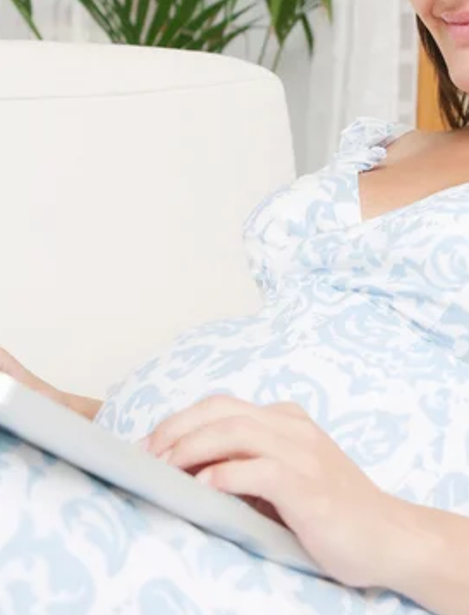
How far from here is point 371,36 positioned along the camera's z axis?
304cm

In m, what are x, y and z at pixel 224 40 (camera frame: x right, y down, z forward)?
(-0.03, -0.70, 3.25)

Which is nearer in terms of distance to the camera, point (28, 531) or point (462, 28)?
point (28, 531)

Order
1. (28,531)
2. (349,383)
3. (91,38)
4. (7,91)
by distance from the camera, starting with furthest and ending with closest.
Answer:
(91,38) > (7,91) > (349,383) > (28,531)

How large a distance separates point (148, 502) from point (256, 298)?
0.93m

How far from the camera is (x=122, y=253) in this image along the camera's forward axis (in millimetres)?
1444

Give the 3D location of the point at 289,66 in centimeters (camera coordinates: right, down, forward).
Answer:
(16, -71, 366)

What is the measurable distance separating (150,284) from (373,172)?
31cm

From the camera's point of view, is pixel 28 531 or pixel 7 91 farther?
pixel 7 91

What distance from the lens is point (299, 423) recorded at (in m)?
0.75

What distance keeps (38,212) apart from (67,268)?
0.23 ft

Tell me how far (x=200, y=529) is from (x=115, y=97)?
0.85 m

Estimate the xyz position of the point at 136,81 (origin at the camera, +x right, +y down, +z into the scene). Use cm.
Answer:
(-12, -27, 149)

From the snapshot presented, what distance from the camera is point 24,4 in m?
3.15

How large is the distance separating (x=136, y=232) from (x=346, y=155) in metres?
0.27

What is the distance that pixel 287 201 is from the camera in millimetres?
1236

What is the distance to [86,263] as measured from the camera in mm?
1408

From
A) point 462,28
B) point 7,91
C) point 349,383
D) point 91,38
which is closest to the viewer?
point 349,383

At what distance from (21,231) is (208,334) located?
14.4 inches

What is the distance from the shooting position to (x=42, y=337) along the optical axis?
4.50 feet

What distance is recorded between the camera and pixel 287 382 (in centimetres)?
96

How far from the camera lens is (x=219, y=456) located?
726 millimetres
